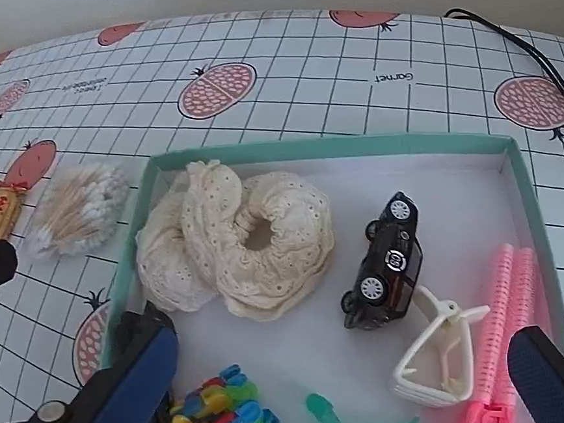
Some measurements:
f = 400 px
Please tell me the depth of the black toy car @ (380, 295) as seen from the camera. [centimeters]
Close to 17.4 centimeters.
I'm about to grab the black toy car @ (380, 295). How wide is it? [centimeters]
About 2.7 centimeters across.
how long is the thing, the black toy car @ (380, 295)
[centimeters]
close to 6.6 centimeters
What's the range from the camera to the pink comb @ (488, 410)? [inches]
Looks like 6.0 inches.
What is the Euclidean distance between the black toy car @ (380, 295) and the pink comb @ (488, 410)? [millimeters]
Roughly 73 millimeters.
